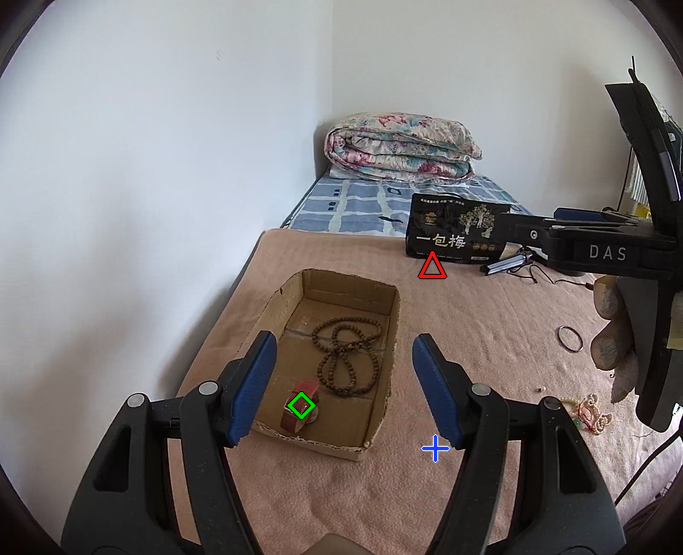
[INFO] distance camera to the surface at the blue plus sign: 24.2 centimeters.
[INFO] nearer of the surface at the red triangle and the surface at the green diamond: The surface at the green diamond.
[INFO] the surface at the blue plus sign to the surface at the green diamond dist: 16.7 centimeters.
